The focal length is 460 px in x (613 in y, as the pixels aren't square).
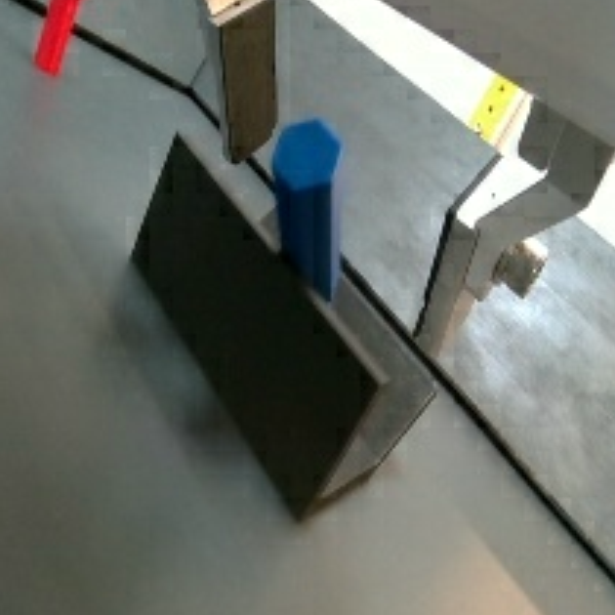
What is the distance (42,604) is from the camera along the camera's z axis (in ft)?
0.302

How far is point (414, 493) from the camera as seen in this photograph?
21.8 centimetres

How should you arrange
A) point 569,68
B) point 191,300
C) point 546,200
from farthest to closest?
point 191,300 > point 546,200 > point 569,68

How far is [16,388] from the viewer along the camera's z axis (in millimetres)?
123

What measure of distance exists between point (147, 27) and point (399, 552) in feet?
1.478

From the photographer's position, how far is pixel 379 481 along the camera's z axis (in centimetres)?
20.6

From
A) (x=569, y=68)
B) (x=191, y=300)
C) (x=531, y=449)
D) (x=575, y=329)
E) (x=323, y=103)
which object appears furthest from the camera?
(x=323, y=103)

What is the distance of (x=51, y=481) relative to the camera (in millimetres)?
111

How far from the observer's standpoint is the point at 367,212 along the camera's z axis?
0.434m

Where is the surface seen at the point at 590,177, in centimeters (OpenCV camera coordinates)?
(5.1, -1.7, 8.2)

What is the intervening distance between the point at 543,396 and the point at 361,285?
0.157 meters

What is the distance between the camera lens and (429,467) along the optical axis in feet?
0.815

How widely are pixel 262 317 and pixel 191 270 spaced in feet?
0.128

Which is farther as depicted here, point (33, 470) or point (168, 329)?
point (168, 329)

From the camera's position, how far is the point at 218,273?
0.178 metres

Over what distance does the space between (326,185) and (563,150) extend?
0.221ft

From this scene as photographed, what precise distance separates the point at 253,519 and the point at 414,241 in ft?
1.020

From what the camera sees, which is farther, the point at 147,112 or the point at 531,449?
the point at 147,112

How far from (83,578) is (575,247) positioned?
435 millimetres

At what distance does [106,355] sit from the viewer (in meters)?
0.154

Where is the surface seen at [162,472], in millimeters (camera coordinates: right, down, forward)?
(-43, 37, 135)

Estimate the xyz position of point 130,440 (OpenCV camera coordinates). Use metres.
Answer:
(-0.053, 0.030, 0.135)

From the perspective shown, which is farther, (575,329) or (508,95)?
(508,95)
